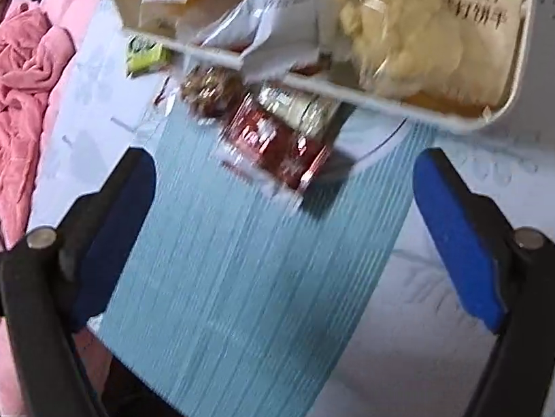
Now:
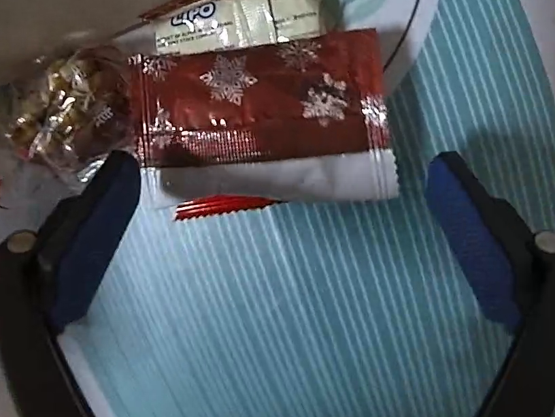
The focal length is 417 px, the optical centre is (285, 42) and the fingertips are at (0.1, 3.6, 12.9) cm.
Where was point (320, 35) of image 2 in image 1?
[312, 139]
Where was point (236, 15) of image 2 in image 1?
[292, 105]
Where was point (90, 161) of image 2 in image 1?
[206, 118]
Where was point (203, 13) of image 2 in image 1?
[282, 96]
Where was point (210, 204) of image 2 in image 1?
[233, 164]
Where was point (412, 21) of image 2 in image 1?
[361, 159]
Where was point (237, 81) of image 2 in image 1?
[269, 133]
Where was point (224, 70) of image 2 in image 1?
[268, 125]
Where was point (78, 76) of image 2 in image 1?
[220, 85]
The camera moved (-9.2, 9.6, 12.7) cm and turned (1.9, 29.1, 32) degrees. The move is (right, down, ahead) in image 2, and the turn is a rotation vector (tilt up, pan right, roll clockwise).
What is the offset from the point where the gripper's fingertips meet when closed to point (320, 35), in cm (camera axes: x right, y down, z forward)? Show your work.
In image 1: (312, 139)
Lens distortion: small
Corrected for the turn = (312, 139) rotated by (-1.9, -29.1, -32) degrees = (157, 190)
Parallax in x = 157 − 320 = -163 px
Pixels from centre = 157 − 285 = -128 px
Depth = (focal length × move right − pixels from centre × move ahead) ÷ parallax = (417 × (-9.2) − (-128) × 12.7) ÷ (-163) = (-3836.4 − (-1625.6)) ÷ (-163) = -2210.8 ÷ (-163) = 13.6 cm
Right of the camera = (x − centre x) × depth ÷ focal length = (320 − 285) × 13.6 ÷ 417 = 1.1 cm
Down from the camera = (y − centre y) × depth ÷ focal length = (35 − 42) × 13.6 ÷ 417 = -0.2 cm
From the fingertips = (right, down, depth) − fingertips = (1.1, -0.2, 13.6) − (0.1, 3.6, 12.9) = (1.0, -3.8, 0.7) cm
Would the fingertips close on that exact spot? no
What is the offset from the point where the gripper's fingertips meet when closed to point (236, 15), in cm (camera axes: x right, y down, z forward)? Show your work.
In image 1: (292, 105)
Lens distortion: small
Corrected for the turn = (292, 105) rotated by (-1.9, -29.1, -32) degrees = (117, 174)
Parallax in y = 174 − 15 = 159 px
Pixels from centre = 174 − 42 = 132 px
Depth = (focal length × move down − pixels from centre × move ahead) ÷ parallax = (417 × 9.6 − 132 × 12.7) ÷ 159 = (4003.2 − 1676.4) ÷ 159 = 2326.8 ÷ 159 = 14.6 cm
Right of the camera = (x − centre x) × depth ÷ focal length = (236 − 285) × 14.6 ÷ 417 = -1.7 cm
Down from the camera = (y − centre y) × depth ÷ focal length = (15 − 42) × 14.6 ÷ 417 = -0.9 cm
From the fingertips = (right, down, depth) − fingertips = (-1.7, -0.9, 14.6) − (0.1, 3.6, 12.9) = (-1.8, -4.5, 1.7) cm
Would the fingertips close on that exact spot? no
